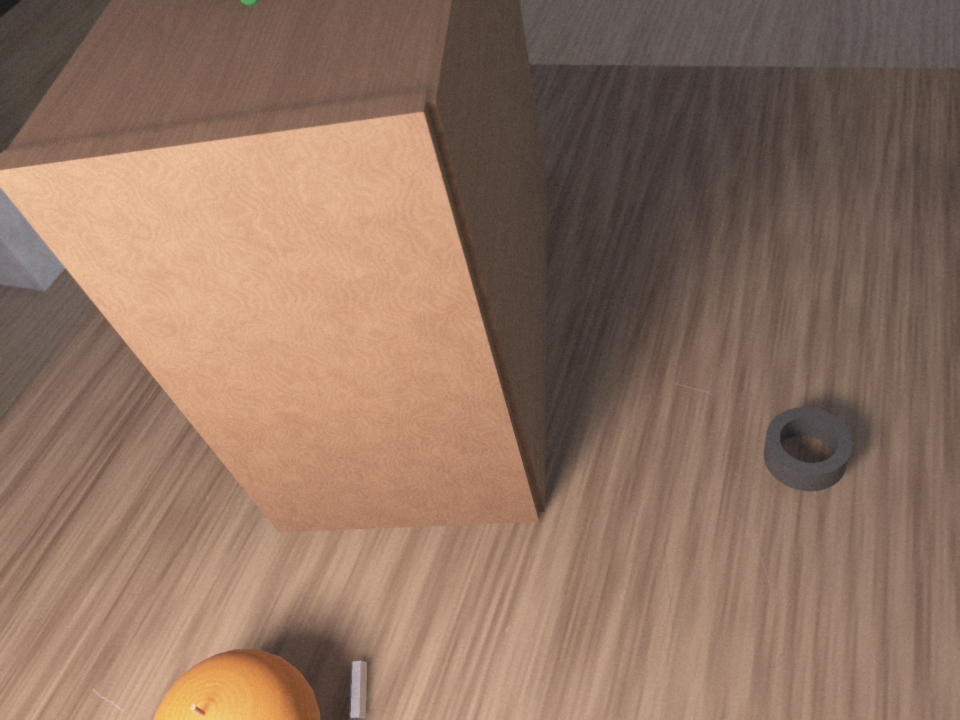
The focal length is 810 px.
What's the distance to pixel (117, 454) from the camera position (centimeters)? Roughly 59.9 cm.
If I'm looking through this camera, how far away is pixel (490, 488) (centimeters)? Roughly 46.9 cm.
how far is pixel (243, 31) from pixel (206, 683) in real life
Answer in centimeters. Roughly 30.2 cm.
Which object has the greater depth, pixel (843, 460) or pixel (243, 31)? Pixel (843, 460).
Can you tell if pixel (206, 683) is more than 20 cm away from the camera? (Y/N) Y.
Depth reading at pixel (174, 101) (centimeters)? Roughly 31.6 cm.
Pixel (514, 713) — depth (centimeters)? Roughly 42.8 cm.
